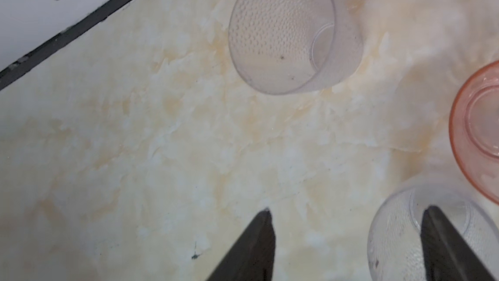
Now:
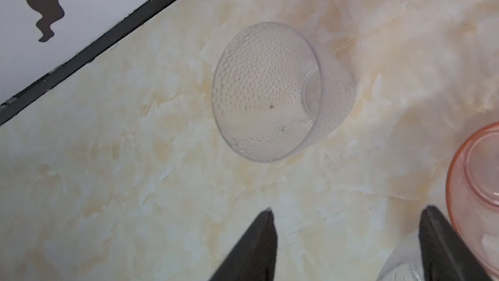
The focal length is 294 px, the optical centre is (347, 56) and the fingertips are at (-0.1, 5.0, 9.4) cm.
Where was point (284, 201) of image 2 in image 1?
[290, 153]
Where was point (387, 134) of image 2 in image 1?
[392, 90]
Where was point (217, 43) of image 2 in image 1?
[227, 3]
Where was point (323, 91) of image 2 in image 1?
[334, 42]
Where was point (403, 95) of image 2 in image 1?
[408, 53]
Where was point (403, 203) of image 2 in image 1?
[404, 155]
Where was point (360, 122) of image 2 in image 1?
[366, 79]
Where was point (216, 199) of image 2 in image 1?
[223, 152]
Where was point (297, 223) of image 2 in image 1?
[302, 174]
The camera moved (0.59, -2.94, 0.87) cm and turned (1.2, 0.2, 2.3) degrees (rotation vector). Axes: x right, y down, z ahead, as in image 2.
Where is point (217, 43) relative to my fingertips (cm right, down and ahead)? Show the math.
Match in image 1: (227, 3)
Lens distortion: small, but non-square pixels can throw off triangulation
Depth by eye ≈ 31.2 cm
Right of the camera = (x − centre x) × depth ÷ focal length = (217 − 347) × 31.2 ÷ 294 = -13.8 cm
Down from the camera = (y − centre y) × depth ÷ focal length = (43 − 56) × 31.2 ÷ 294 = -1.4 cm
From the fingertips = (right, down, depth) − fingertips = (-13.8, -1.4, 31.2) − (-0.1, 5.0, 9.4) = (-13.7, -6.4, 21.8) cm
Would the fingertips close on that exact spot? no
